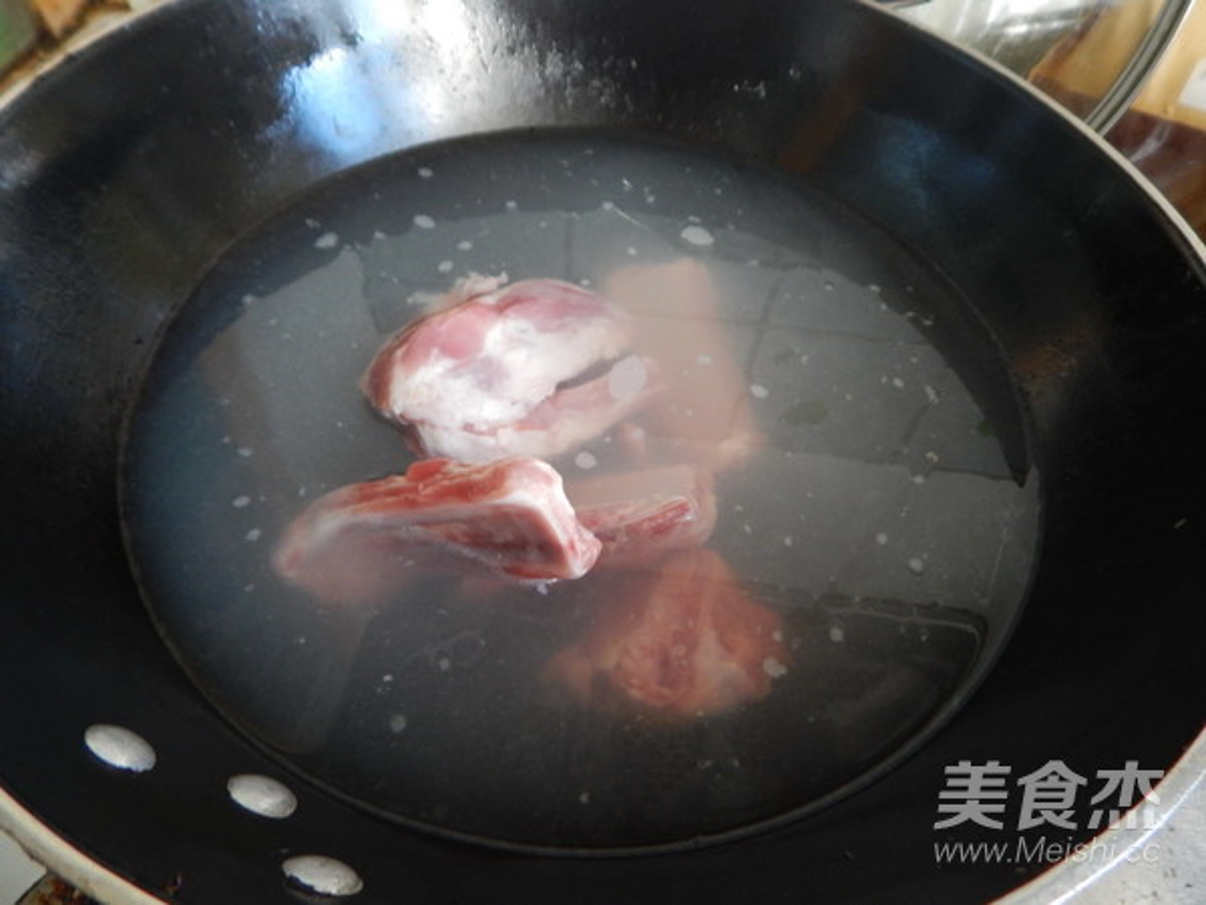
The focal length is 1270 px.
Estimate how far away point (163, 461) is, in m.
0.34
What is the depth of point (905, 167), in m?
0.40
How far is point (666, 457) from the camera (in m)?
0.35
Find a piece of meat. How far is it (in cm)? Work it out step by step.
Location: (439, 527)
Endpoints: (278, 548), (571, 511)
Size in pixels = √((571 − 278)² + (548 − 511)²) = 295 px
Physical size ≈ 7.5 cm
Distance = focal length × physical size ÷ size in pixels = 1270 × 7.5 ÷ 295 = 32.3 cm
